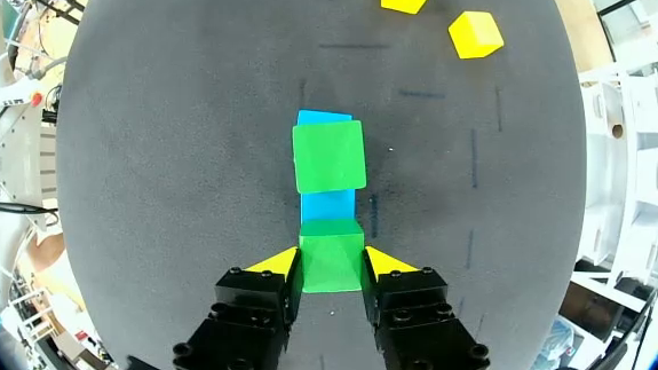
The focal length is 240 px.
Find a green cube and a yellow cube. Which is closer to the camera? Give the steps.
Green cube: at (326, 148), depth ≈ 10.2 cm
Yellow cube: at (474, 32), depth ≈ 14.0 cm
Compare the depths: 10.2 < 14.0
Closer: green cube
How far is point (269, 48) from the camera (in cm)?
15.7
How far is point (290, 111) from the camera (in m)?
0.159
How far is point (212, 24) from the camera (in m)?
0.153
